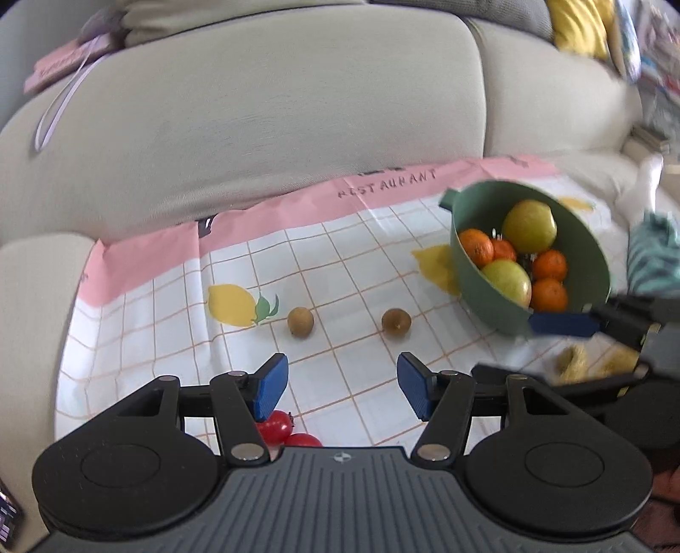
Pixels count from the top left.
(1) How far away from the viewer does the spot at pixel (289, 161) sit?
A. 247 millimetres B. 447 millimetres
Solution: B
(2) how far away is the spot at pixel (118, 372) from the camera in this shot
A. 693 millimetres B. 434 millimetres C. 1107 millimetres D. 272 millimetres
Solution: D
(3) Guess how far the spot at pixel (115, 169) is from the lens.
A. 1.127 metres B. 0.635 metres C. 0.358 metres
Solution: C
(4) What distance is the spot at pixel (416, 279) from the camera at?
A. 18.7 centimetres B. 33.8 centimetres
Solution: B
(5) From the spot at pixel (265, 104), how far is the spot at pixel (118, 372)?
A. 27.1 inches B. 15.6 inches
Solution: B
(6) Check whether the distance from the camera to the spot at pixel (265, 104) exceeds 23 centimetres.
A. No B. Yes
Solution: B
